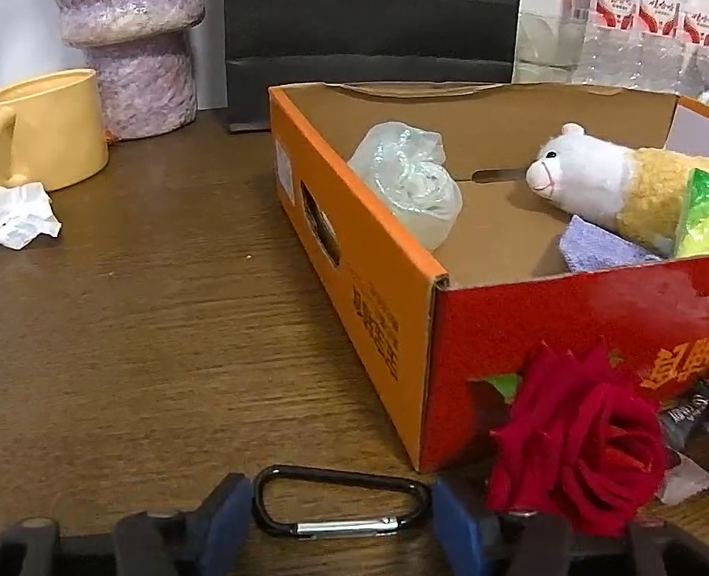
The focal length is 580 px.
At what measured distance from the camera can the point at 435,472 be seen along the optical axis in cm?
17.7

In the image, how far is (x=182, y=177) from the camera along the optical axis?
15.66 inches

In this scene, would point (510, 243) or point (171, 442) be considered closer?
point (171, 442)

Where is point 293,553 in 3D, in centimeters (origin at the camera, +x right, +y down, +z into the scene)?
(-1.7, 7.5, 15.1)

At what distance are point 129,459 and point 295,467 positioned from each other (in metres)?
0.058

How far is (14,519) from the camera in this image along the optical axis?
0.153 m

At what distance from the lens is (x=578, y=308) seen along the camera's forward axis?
0.153m

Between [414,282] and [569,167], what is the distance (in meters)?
0.215

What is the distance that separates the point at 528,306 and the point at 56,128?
359mm

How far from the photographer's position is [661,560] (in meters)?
0.074

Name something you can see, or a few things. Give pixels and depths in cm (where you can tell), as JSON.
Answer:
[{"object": "crumpled clear bag", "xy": [408, 183]}, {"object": "black carabiner", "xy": [340, 501], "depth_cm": 16.7}, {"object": "red rose", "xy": [581, 439], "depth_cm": 13.1}, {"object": "yellow mug", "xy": [45, 130], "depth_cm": 36.0}, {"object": "plush toy", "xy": [611, 175], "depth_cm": 29.9}, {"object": "orange-red cardboard box", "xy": [385, 324], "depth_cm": 17.6}]

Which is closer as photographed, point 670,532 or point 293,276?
point 670,532

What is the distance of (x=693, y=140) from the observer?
0.394m

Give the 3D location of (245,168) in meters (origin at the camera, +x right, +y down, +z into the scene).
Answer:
(-0.078, -0.087, 0.407)

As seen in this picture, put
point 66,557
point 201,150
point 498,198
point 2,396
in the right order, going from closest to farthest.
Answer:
point 66,557
point 2,396
point 498,198
point 201,150

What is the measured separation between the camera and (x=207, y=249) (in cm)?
30.3

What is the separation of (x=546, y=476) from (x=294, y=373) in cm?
11.3

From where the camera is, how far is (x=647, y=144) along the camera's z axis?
41.8cm
